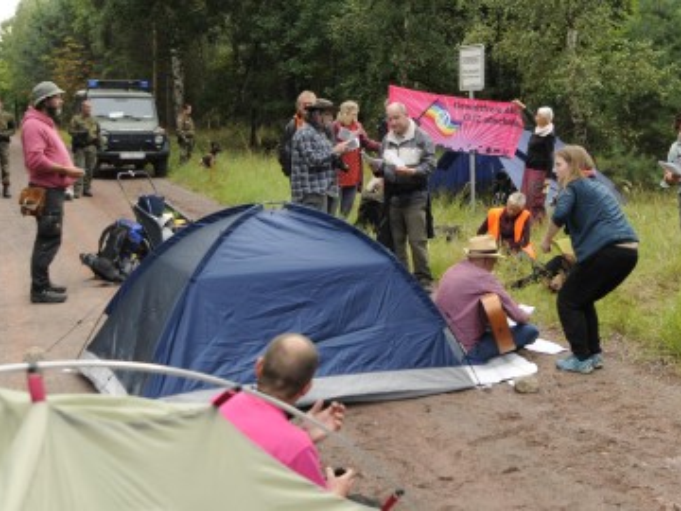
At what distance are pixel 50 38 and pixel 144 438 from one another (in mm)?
62930

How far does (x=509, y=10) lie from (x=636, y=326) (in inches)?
451

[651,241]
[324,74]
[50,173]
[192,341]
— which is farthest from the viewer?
[324,74]

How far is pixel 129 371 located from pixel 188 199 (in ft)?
36.4

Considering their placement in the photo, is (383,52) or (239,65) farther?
(239,65)

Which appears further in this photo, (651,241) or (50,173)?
(651,241)

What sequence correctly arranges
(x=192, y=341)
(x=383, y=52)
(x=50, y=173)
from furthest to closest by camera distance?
(x=383, y=52)
(x=50, y=173)
(x=192, y=341)

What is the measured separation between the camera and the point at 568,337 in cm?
642

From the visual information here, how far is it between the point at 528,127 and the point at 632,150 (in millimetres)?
3985

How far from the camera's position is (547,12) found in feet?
55.9

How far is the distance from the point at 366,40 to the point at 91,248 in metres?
12.9

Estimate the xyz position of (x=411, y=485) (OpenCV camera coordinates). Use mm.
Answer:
(331, 1069, 4726)

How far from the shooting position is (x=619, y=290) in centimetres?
828

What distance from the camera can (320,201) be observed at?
8.98 metres

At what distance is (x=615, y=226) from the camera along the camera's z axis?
611 centimetres

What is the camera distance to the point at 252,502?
2.69 meters

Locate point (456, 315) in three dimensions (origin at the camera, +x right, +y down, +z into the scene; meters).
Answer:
(0.76, 0.39, 6.60)

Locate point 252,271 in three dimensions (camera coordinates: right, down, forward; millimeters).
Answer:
(-500, 93, 5977)

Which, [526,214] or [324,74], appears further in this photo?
[324,74]

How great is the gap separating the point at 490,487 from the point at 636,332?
2.97 m

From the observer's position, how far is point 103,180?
66.8 feet

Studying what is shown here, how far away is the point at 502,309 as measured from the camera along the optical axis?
258 inches

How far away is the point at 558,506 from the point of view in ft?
14.4
